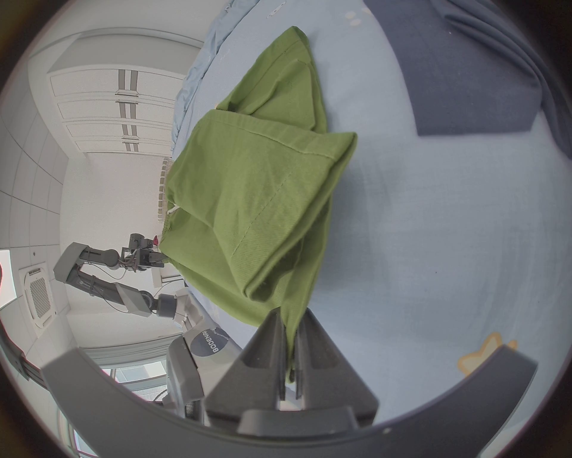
What is the distance between the camera and the surface at (x=366, y=162)?
Options: 0.046m | 0.030m | 0.070m
0.070m
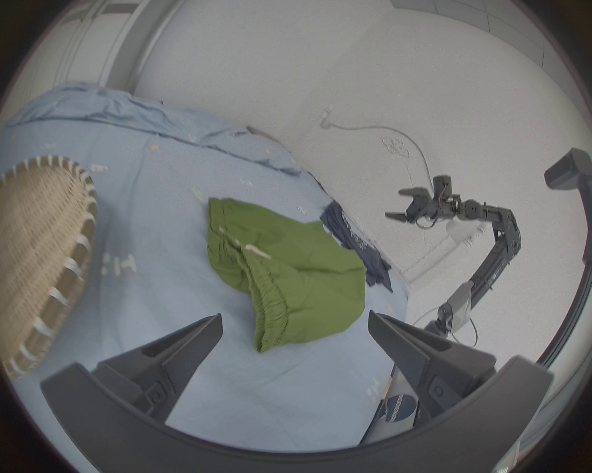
What is the distance between the camera and the surface at (x=316, y=126)?
Options: 6.826m | 1.228m | 2.175m | 3.853m
1.228m
